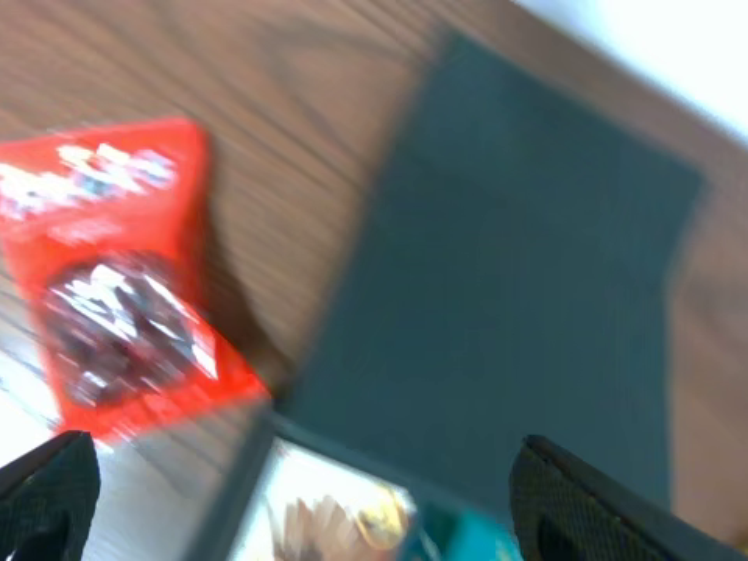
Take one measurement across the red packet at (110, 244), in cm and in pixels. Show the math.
True span ≈ 16.6 cm
Edges: (84, 130), (154, 428)
Span in the image = sqrt((154 - 84)^2 + (428 - 130)^2) = 306 px
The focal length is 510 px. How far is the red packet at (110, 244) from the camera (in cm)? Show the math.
Depth = focal length * true span / span in the image = 510 * 16.6 / 306 = 27.7 cm
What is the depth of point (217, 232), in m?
0.29
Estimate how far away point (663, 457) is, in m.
0.26
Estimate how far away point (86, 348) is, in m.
0.25
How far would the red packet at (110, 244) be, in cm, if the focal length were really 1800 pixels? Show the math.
Depth = focal length * true span / span in the image = 1800 * 16.6 / 306 = 97.6 cm
